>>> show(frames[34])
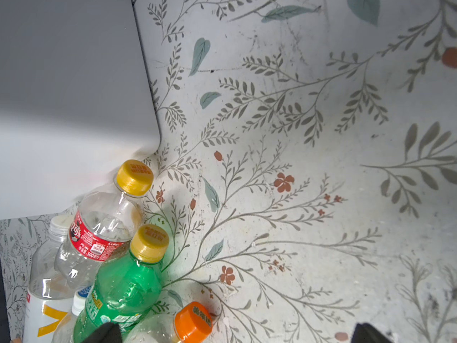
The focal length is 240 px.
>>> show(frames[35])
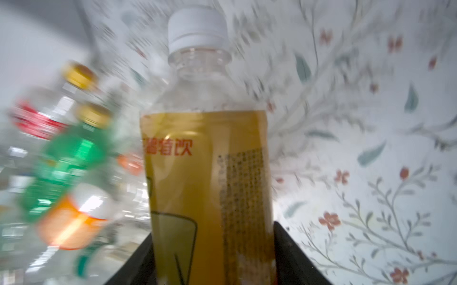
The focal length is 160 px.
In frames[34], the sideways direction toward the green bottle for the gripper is left.
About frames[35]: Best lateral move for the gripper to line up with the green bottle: left.
